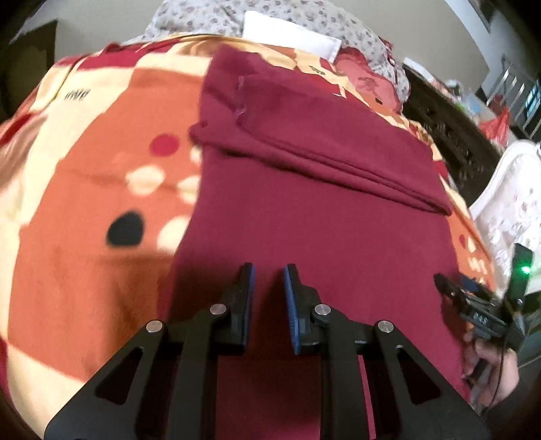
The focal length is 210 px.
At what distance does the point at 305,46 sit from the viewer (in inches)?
23.16

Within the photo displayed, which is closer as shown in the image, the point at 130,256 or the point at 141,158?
the point at 130,256

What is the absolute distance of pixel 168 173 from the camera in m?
0.147

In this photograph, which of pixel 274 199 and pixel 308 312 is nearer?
pixel 308 312

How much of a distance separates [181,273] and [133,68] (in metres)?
0.263

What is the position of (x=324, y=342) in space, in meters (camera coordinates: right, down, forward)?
(0.021, 0.045, 0.065)

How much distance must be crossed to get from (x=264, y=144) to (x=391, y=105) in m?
0.893

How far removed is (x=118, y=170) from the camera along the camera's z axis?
12.9 cm

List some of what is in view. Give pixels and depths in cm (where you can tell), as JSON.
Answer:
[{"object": "patterned orange bedspread", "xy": [85, 203]}, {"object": "maroon garment", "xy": [304, 203], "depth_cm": 16.6}]

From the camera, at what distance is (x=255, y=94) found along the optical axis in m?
0.191

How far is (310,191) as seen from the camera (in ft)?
0.576

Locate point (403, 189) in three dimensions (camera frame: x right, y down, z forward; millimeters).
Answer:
(167, -39, 217)

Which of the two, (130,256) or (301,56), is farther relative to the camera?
(301,56)

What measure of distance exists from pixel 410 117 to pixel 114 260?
1504 mm

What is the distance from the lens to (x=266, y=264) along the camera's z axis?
128 millimetres

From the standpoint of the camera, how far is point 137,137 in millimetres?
150

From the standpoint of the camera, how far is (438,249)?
0.668ft

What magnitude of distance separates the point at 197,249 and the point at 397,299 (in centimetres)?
16.4
